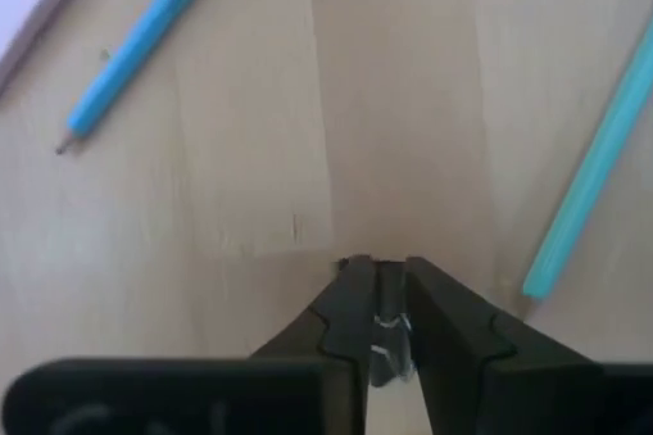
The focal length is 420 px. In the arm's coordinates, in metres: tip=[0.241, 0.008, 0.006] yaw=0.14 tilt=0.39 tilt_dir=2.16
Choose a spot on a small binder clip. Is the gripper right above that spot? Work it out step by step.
Small binder clip: pixel (386, 330)
Where the gripper would land: (391, 278)
Gap right in the picture ≈ -0.001 m
Gap up in the picture ≈ -0.015 m
Picture right, in the arm's axes = (cos(yaw), sin(yaw)) = (cos(0.14), sin(0.14)) = (0.990, 0.140)
Picture up, in the arm's axes = (-sin(yaw), cos(yaw)) = (-0.140, 0.990)
Move = gap right · picture right + gap up · picture up = -0.001 · (0.990, 0.140) + (-0.015) · (-0.140, 0.990) = (0.001, -0.015) m
New position = tip + move = (0.241, 0.008) + (0.001, -0.015) = (0.242, -0.007) m
Distance to move = √(0.001² + (-0.015)²) = 0.015 m
Lined up (within 0.02 m)? 0.015 < 0.02, so yes
